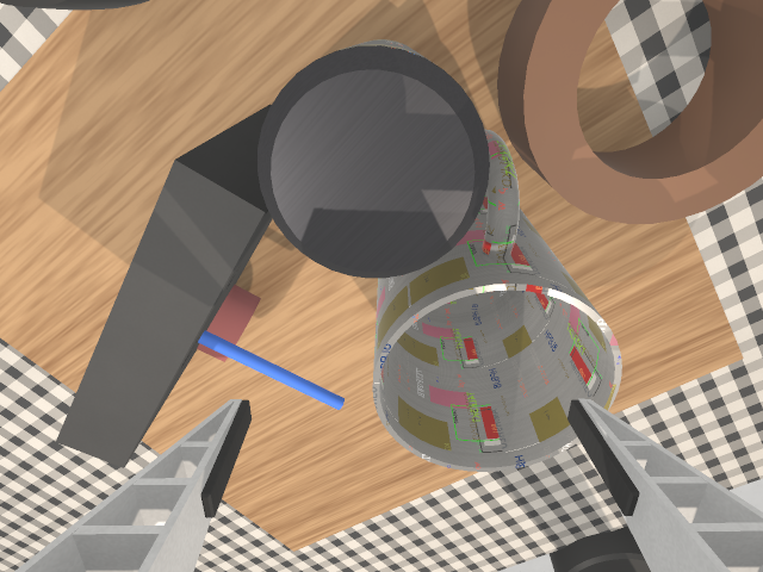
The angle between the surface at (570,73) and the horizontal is 0 deg.
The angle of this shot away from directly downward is 29 deg.
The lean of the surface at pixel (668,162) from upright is 0 deg.
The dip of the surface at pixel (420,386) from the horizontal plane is 90 deg.
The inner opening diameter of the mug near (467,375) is 8.0 cm.
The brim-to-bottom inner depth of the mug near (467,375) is 11.0 cm.
